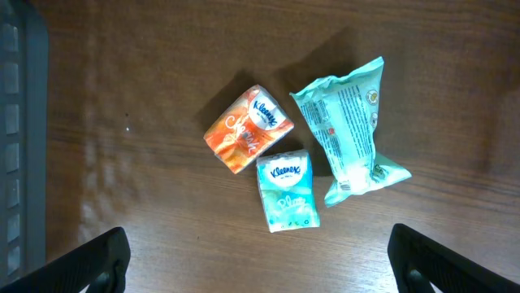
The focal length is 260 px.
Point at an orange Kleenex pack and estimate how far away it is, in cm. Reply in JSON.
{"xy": [253, 123], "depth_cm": 25.1}
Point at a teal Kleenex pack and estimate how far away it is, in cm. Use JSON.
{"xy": [284, 169], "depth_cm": 25.1}
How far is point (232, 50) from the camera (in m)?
0.26
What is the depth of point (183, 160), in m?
0.29
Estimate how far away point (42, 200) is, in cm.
30.7
